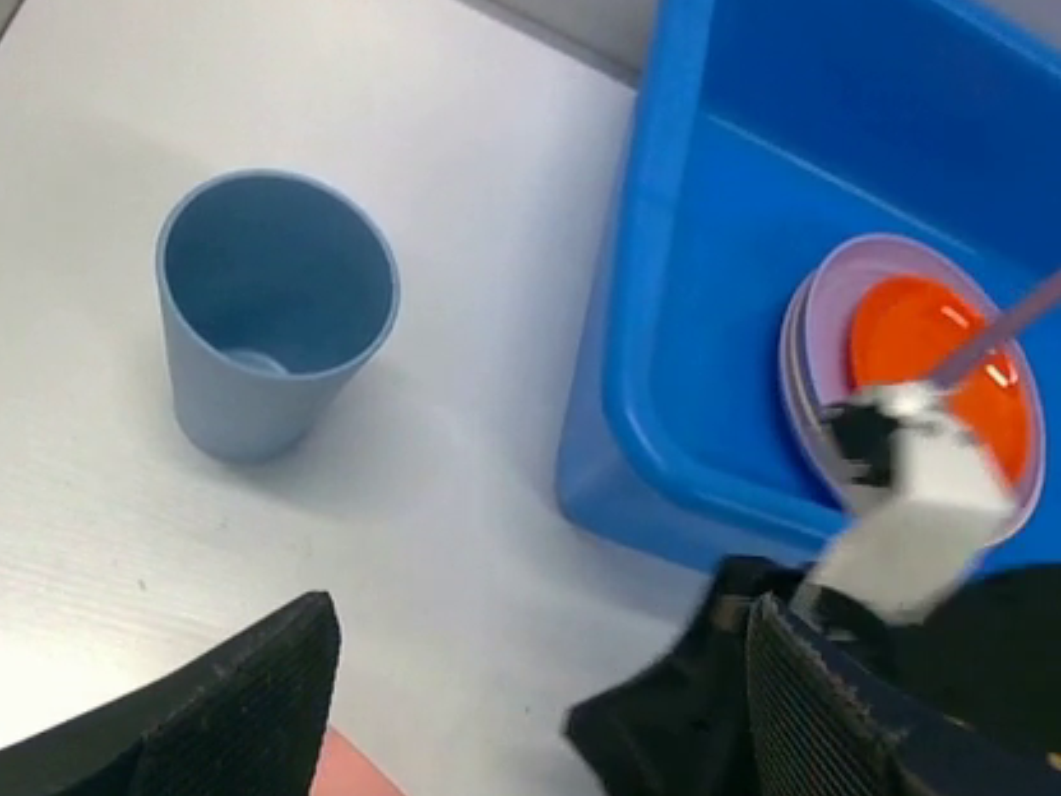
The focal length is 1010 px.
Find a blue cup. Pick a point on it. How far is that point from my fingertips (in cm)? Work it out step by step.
Where the fingertips would meet: pixel (535, 609), depth ≈ 14.9 cm
Blue cup: pixel (279, 289), depth ≈ 43.4 cm
Forward = object depth - fingertip depth = 43.4 - 14.9 = 28.5 cm
Right of the fingertips ≈ -12.3 cm
Down from the fingertips ≈ -10.7 cm
Total distance = √(forward² + right² + down²) = √(28.5² + (-12.3)² + (-10.7)²) = 32.8 cm
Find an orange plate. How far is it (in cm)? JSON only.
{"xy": [909, 322], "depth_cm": 62.4}
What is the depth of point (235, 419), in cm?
39.8
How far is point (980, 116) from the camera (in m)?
0.62
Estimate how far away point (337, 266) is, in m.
0.40
